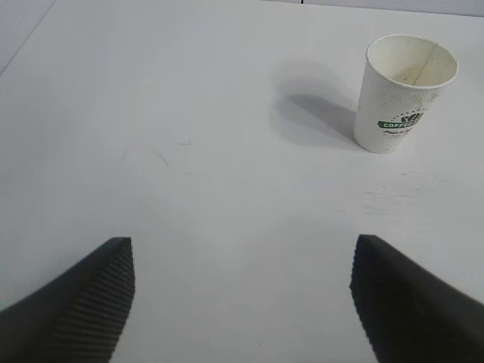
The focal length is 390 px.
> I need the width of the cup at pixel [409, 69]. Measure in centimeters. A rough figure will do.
8 cm wide.
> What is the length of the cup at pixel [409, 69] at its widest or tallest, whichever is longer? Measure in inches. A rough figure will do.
Roughly 5 in.
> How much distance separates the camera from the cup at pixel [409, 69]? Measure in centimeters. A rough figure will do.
Its depth is about 43 cm.
